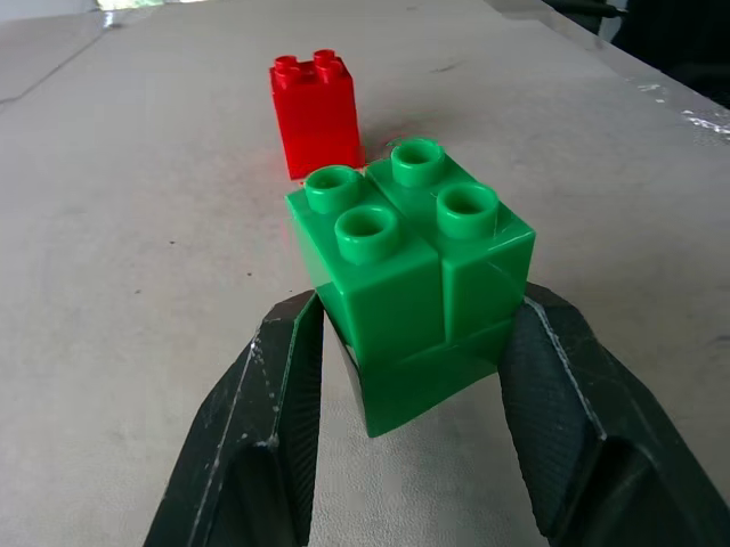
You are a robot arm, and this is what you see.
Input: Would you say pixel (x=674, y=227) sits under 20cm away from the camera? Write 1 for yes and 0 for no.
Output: 1
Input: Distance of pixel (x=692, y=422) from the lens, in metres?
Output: 0.096
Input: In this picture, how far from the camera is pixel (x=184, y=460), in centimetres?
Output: 6.0
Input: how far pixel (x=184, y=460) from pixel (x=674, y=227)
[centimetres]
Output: 15.9
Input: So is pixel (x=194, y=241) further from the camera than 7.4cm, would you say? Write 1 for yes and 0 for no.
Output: 1
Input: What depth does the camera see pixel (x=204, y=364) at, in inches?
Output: 5.0
